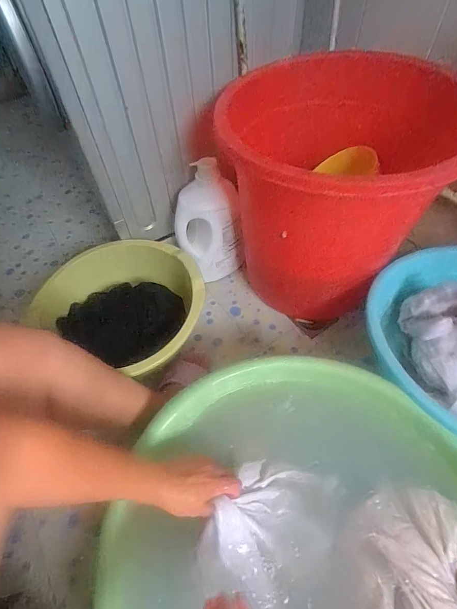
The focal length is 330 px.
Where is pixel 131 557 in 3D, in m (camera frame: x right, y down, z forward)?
(-0.143, 0.372, 0.480)

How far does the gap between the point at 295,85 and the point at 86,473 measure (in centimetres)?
77.1

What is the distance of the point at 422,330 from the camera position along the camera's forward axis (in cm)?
72.3

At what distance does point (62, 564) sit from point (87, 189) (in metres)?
1.16

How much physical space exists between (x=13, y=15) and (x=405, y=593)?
1.17m

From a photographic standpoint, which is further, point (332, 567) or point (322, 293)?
point (322, 293)

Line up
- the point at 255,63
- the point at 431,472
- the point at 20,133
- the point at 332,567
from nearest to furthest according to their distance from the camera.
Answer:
1. the point at 332,567
2. the point at 431,472
3. the point at 255,63
4. the point at 20,133

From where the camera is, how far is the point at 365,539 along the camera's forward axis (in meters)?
0.48

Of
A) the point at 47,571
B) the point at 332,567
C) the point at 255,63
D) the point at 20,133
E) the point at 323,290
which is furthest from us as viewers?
the point at 20,133

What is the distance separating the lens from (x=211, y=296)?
94.7 cm

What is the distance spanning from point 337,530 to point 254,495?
12.8 cm

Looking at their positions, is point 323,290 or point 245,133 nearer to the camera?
point 245,133

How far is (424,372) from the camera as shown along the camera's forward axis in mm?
694

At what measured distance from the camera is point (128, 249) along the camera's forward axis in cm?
82.9

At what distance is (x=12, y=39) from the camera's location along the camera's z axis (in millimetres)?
727

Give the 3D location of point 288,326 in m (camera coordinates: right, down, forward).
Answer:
(0.158, 0.058, 0.882)

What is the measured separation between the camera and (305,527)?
0.49m

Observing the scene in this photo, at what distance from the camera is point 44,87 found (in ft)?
2.78

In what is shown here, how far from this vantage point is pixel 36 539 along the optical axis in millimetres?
624

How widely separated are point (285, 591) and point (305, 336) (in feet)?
1.74

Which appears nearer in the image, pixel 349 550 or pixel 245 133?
pixel 349 550

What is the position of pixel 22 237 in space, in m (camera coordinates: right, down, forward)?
(-0.714, -0.232, 1.113)

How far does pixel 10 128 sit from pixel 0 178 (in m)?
0.25
